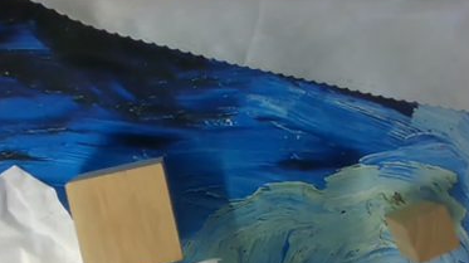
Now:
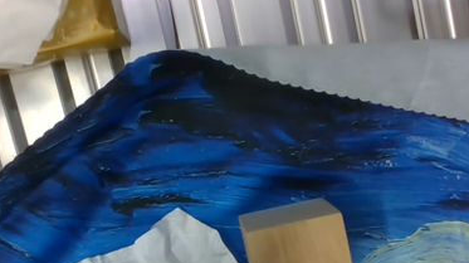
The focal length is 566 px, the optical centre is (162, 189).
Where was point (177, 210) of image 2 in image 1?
[14, 168]
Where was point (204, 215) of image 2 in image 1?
[43, 174]
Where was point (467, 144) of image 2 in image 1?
[306, 103]
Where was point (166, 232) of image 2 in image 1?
[2, 190]
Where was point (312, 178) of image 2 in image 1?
[153, 135]
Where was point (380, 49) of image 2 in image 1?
[211, 1]
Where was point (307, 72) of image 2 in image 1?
[136, 22]
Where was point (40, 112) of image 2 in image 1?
out of view
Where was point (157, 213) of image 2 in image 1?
out of view
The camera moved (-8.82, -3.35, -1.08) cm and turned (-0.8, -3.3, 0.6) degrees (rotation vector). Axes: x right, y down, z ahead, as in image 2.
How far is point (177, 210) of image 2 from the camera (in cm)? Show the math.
Same point in image 1: (14, 168)
Lens distortion: small
With the camera's turn undone = (14, 168) rotated by (0.8, 3.3, -0.6) degrees = (48, 162)
Parallax in x = 48 − 177 = -129 px
Pixels from centre = 48 − 162 = -114 px
Depth = (focal length × move right − pixels from centre × move ahead) ÷ parallax = (566 × (-8.82) − (-114) × (-1.08)) ÷ (-129) = (-4992.12 − 123.12) ÷ (-129) = -5115.24 ÷ (-129) = 39.7 cm
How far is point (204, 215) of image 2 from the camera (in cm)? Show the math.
Same point in image 1: (43, 174)
Lens distortion: small
With the camera's turn undone = (43, 174) rotated by (0.8, 3.3, -0.6) degrees = (76, 167)
Parallax in x = 76 − 204 = -128 px
Pixels from centre = 76 − 162 = -86 px
Depth = (focal length × move right − pixels from centre × move ahead) ÷ parallax = (566 × (-8.82) − (-86) × (-1.08)) ÷ (-128) = (-4992.12 − 92.88) ÷ (-128) = -5085 ÷ (-128) = 39.7 cm
